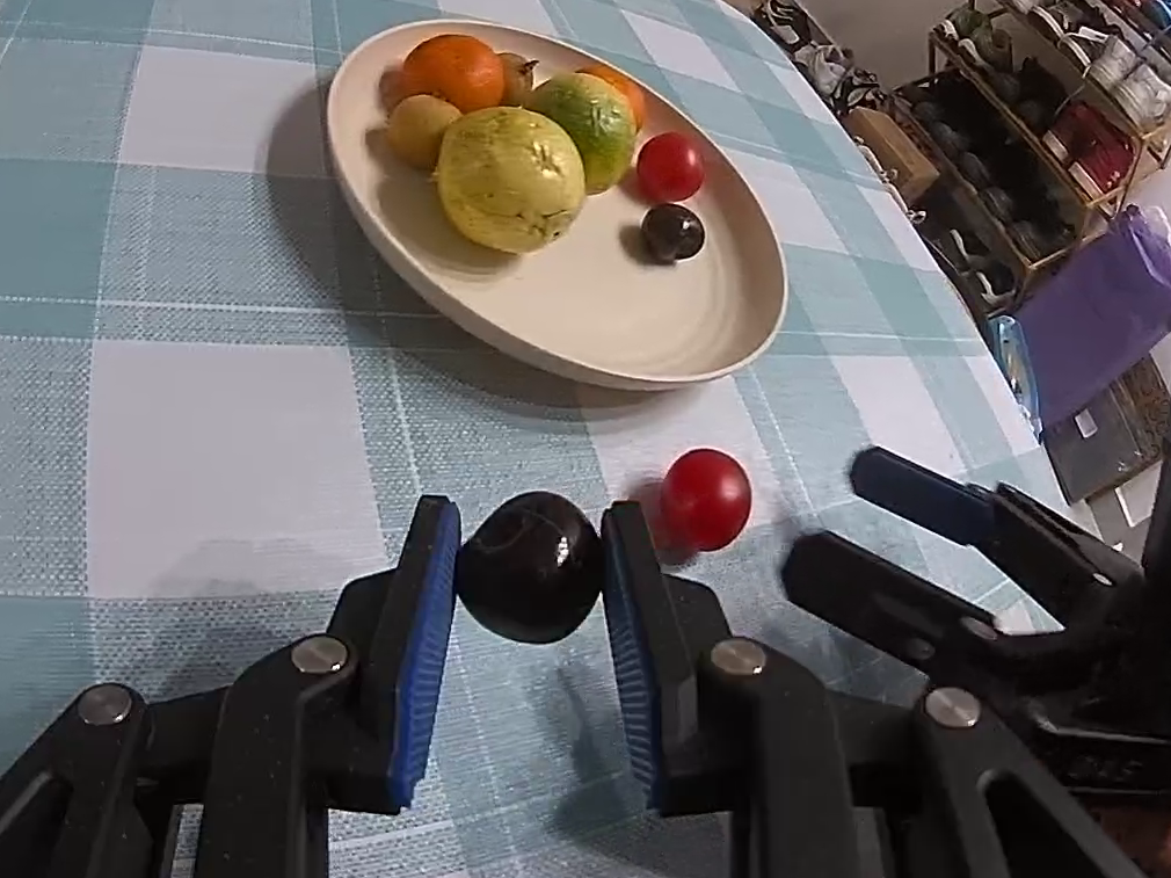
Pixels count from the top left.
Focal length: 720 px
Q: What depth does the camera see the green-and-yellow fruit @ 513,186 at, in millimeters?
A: 232 millimeters
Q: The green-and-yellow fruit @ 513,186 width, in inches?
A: 2.0 inches
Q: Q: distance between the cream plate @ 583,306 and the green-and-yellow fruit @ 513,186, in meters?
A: 0.061 meters
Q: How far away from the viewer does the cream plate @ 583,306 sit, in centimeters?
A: 27.2 centimeters
